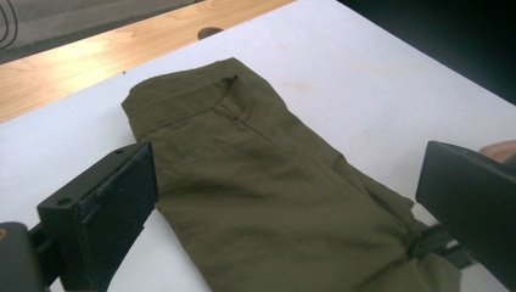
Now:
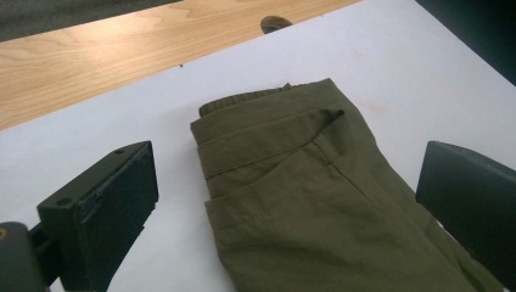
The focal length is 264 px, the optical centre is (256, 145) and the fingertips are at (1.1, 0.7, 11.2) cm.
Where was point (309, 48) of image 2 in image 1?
[238, 46]
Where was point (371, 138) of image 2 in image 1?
[280, 101]
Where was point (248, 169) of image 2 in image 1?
[166, 129]
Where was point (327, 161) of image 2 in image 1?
[234, 117]
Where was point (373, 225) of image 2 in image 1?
[281, 164]
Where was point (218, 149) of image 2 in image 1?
[140, 116]
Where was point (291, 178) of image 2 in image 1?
[203, 132]
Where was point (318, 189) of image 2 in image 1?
[227, 139]
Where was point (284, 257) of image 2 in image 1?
[205, 195]
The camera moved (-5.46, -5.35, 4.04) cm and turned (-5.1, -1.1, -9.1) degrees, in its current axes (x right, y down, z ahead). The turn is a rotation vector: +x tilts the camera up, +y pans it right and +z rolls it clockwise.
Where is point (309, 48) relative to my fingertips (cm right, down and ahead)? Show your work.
Same point in image 1: (238, 46)
Lens distortion: small
With the camera's turn undone = (238, 46) rotated by (5.1, 1.1, 9.1) degrees = (261, 17)
Parallax in x = 261 - 309 = -48 px
Pixels from centre = 261 - 256 = 5 px
Depth = (focal length * move right - pixels from centre * move ahead) / parallax = (264 * (-5.46) - 5 * 4.04) / (-48) = (-1441.44 - 20.2) / (-48) = -1461.64 / (-48) = 30.5 cm
Right of the camera = (x - centre x) * depth / focal length = (309 - 256) * 30.5 / 264 = 6.1 cm
Down from the camera = (y - centre y) * depth / focal length = (48 - 145) * 30.5 / 264 = -11.2 cm
Offset = (right, down, depth) - fingertips = (6.1, -11.2, 30.5) - (1.1, 0.7, 11.2) = (5.0, -11.9, 19.3) cm
Between the fingers? no
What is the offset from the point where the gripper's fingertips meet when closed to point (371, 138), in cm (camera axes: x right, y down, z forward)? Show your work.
Same point in image 1: (280, 101)
Lens distortion: small
With the camera's turn undone = (280, 101) rotated by (5.1, 1.1, 9.1) degrees = (294, 81)
Parallax in x = 294 - 371 = -77 px
Pixels from centre = 294 - 256 = 38 px
Depth = (focal length * move right - pixels from centre * move ahead) / parallax = (264 * (-5.46) - 38 * 4.04) / (-77) = (-1441.44 - 153.52) / (-77) = -1594.96 / (-77) = 20.7 cm
Right of the camera = (x - centre x) * depth / focal length = (371 - 256) * 20.7 / 264 = 9.0 cm
Down from the camera = (y - centre y) * depth / focal length = (138 - 145) * 20.7 / 264 = -0.5 cm
Offset = (right, down, depth) - fingertips = (9.0, -0.5, 20.7) - (1.1, 0.7, 11.2) = (7.9, -1.2, 9.5) cm
Between the fingers? no
